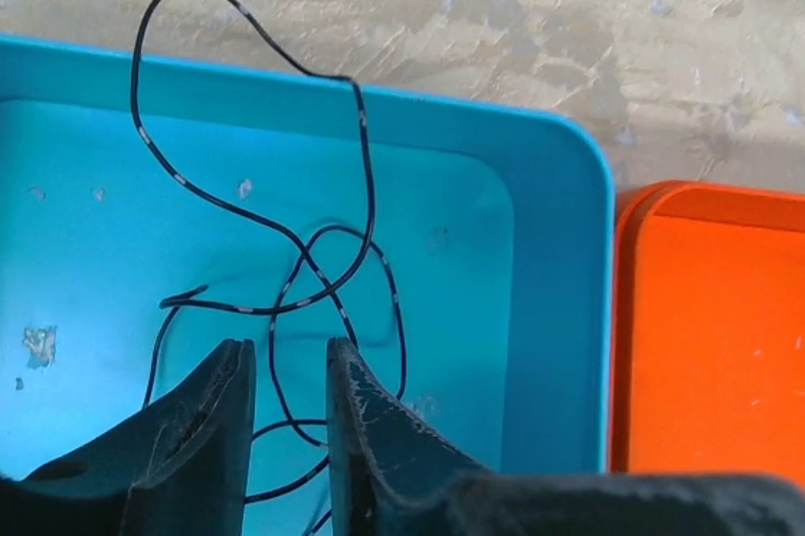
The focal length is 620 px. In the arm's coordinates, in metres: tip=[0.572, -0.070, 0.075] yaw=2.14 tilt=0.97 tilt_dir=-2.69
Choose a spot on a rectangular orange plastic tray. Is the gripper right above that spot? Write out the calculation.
Rectangular orange plastic tray: pixel (768, 327)
Spot straight below the gripper: (269, 347)
Error right in the picture ≈ 0.188 m
Error up in the picture ≈ 0.007 m
Picture right, in the arm's axes = (cos(yaw), sin(yaw)) = (cos(2.14), sin(2.14)) = (-0.539, 0.842)
Picture up, in the arm's axes = (-sin(yaw), cos(yaw)) = (-0.842, -0.539)
Move = error right × picture right + error up × picture up = 0.188 × (-0.539, 0.842) + 0.007 × (-0.842, -0.539) = (-0.107, 0.155) m
New position = tip + move = (0.572, -0.070) + (-0.107, 0.155) = (0.465, 0.085) m
Length of the move = √((-0.107)² + 0.155²) = 0.188 m
Lined up (within 0.02 m)? 0.188 ≥ 0.02, so no
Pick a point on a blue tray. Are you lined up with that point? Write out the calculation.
Blue tray: pixel (13, 226)
Spot straight below the gripper: (269, 347)
Error right in the picture ≈ -0.078 m
Error up in the picture ≈ 0.036 m
Picture right, in the arm's axes = (cos(yaw), sin(yaw)) = (cos(2.14), sin(2.14)) = (-0.539, 0.842)
Picture up, in the arm's axes = (-sin(yaw), cos(yaw)) = (-0.842, -0.539)
Move = error right × picture right + error up × picture up = -0.078 × (-0.539, 0.842) + 0.036 × (-0.842, -0.539) = (0.012, -0.085) m
New position = tip + move = (0.572, -0.070) + (0.012, -0.085) = (0.584, -0.155) m
Length of the move = √(0.012² + (-0.085)²) = 0.086 m
Lined up (within 0.02 m)? 0.086 ≥ 0.02, so no
